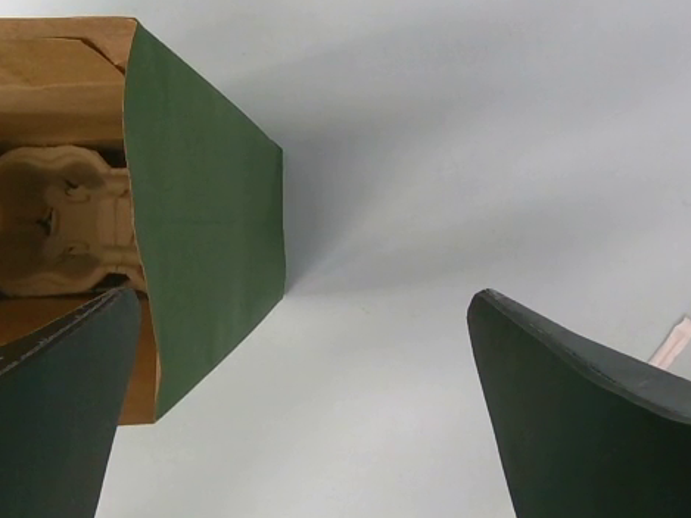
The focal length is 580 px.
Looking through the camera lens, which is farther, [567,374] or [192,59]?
[192,59]

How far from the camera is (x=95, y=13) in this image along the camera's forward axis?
422 millimetres

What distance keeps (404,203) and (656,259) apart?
178mm

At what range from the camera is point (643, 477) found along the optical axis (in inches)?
3.04

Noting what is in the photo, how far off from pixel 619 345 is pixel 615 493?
368 mm

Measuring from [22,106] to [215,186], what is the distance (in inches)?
4.33

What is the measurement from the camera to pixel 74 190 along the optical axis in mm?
421

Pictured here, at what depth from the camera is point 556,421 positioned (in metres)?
0.102

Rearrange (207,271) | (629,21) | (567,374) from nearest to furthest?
(567,374), (207,271), (629,21)

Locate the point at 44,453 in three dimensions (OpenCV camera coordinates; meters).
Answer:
(-0.051, 0.033, 0.096)

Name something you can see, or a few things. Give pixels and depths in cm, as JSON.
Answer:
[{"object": "bag", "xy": [205, 208], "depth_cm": 22.7}]

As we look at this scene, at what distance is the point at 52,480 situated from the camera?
0.099 meters

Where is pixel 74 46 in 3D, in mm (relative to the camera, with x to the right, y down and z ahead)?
(-84, -66, 170)

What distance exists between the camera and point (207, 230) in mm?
228

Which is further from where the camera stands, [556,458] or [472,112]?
[472,112]

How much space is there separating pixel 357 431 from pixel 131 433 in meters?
0.172

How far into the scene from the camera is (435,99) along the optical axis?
0.414 meters

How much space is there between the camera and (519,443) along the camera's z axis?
12.0 centimetres
